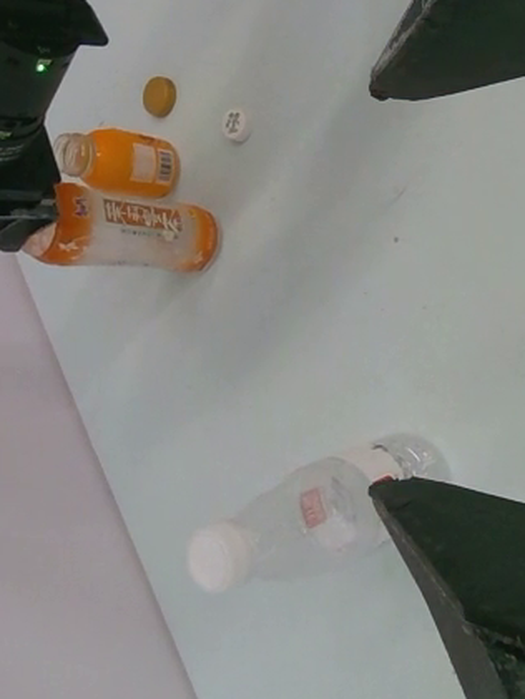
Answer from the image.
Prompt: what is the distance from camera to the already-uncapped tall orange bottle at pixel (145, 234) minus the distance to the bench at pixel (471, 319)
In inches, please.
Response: about 3.3 inches

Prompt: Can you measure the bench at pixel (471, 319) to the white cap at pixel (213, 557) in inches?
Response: about 9.9 inches

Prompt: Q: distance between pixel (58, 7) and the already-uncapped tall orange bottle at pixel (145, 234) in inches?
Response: about 9.6 inches

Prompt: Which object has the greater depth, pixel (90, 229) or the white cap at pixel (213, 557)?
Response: pixel (90, 229)

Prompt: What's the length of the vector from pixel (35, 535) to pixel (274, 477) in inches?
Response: about 10.4 inches

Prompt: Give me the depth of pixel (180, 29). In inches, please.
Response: about 25.0 inches

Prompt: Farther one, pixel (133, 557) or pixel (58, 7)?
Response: pixel (133, 557)

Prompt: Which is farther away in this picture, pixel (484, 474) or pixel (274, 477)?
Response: pixel (274, 477)

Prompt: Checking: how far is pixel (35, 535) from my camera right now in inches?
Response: about 27.2 inches

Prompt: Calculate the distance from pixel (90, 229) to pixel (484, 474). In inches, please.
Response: about 13.7 inches

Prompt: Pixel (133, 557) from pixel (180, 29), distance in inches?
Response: about 22.1 inches

